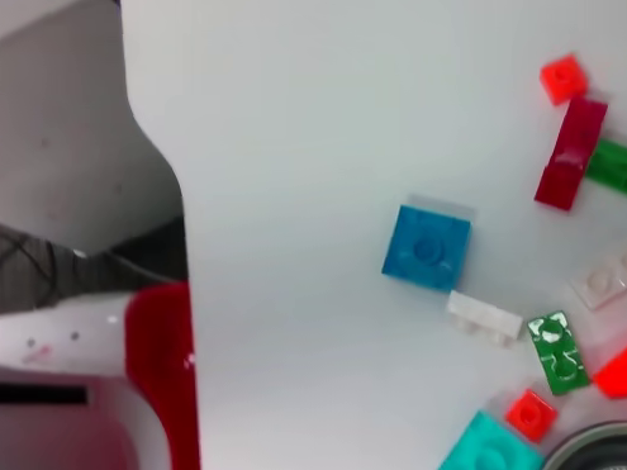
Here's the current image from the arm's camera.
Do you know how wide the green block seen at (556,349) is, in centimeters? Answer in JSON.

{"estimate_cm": 1.5}

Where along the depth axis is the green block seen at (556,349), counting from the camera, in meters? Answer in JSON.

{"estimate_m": 0.312}

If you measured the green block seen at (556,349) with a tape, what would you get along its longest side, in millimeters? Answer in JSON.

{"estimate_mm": 30}

